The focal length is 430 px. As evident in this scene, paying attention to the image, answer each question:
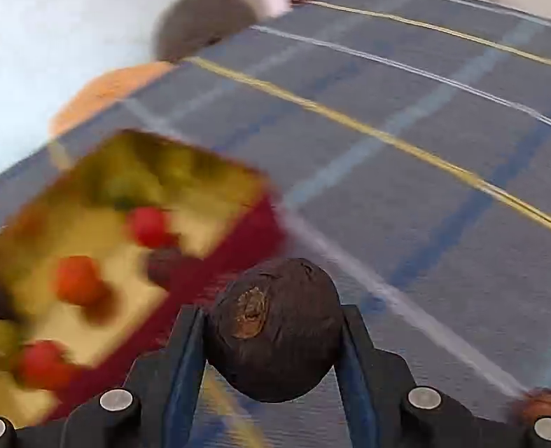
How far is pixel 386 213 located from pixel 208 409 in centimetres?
16.4

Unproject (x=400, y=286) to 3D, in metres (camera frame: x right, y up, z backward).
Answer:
(0.071, -0.036, -0.238)

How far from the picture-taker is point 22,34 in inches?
49.28

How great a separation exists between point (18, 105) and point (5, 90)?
3.29 inches

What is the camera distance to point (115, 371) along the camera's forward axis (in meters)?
0.201

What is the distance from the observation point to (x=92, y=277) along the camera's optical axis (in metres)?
0.276

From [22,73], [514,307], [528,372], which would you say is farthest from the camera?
[22,73]

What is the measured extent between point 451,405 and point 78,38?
5.539ft

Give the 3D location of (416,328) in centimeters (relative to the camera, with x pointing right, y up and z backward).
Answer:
(7.5, -5.6, -21.7)

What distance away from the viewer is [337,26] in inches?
20.14

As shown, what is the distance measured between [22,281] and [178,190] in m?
0.157

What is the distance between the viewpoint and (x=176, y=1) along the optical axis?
1.523m

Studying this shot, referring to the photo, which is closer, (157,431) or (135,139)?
(157,431)

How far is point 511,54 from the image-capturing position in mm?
384

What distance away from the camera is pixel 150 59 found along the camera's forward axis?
1.594 metres

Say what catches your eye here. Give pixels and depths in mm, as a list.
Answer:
- tin (243, 221): 243 mm

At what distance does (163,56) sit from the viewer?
1530 mm

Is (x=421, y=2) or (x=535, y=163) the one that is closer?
(x=535, y=163)
